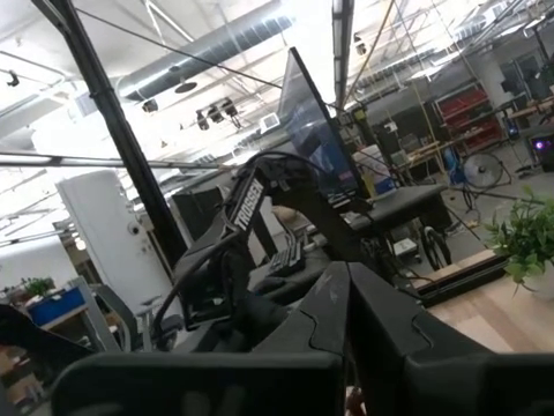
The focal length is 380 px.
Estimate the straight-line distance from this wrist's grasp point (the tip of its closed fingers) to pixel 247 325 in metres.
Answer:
0.336

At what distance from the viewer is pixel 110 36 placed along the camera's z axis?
310.2cm

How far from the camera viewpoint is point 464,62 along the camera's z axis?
13.411 ft

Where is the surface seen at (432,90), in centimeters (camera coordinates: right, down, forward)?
(178.5, -134.6, 416.7)

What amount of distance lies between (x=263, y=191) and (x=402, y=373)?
482 millimetres

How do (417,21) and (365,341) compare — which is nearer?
(365,341)

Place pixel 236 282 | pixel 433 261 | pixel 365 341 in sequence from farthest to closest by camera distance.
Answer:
pixel 433 261 > pixel 236 282 > pixel 365 341

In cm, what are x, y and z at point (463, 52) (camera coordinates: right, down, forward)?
(212.3, -176.9, 409.0)

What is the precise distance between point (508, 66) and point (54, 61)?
4454mm

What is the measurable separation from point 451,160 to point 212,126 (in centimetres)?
283.6

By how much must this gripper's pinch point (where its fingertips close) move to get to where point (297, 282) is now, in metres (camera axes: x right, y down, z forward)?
(0.044, 0.209, 1.043)

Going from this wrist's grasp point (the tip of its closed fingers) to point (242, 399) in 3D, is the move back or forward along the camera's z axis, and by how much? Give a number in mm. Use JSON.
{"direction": "back", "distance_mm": 70}

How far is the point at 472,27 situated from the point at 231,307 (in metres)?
4.785

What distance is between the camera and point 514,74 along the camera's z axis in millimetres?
3927

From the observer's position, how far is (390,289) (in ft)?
0.275

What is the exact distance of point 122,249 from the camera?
12.248ft

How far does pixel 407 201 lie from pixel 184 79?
9.980 feet

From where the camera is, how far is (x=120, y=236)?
12.357 feet

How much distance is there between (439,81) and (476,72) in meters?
0.417

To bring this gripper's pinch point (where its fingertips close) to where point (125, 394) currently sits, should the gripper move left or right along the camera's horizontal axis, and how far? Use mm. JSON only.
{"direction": "left", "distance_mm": 35}

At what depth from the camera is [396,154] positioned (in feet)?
13.964

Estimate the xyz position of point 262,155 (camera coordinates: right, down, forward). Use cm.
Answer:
(-2.0, -7.7, 55.7)

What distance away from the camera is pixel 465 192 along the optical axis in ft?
13.402

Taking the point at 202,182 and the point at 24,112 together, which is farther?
the point at 202,182

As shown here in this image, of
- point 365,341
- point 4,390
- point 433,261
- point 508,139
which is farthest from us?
point 508,139

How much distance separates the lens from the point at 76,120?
12.481 ft

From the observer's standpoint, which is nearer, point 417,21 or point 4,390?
point 4,390
